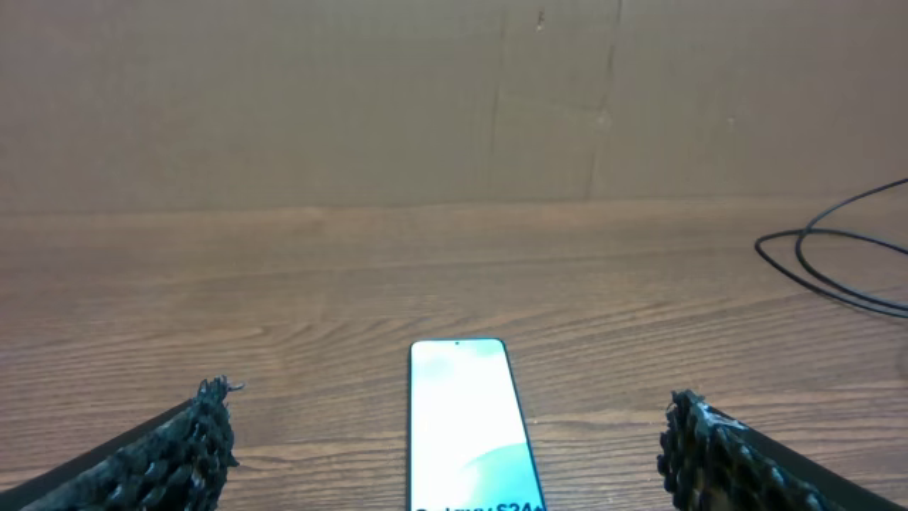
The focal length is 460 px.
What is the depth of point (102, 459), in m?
0.065
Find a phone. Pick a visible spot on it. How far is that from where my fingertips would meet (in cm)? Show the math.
Where the fingertips would meet: at (450, 419), depth ≈ 9.5 cm
Phone: at (474, 474), depth ≈ 26.4 cm
Ahead = object depth - fingertip depth = 26.4 - 9.5 = 16.9 cm
Right of the fingertips ≈ 1.2 cm
Down from the fingertips ≈ 9.2 cm
Straight-line distance = √(ahead² + right² + down²) = √(16.9² + 1.2² + 9.2²) = 19.3 cm
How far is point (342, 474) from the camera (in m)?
0.271
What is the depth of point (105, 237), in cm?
51.4
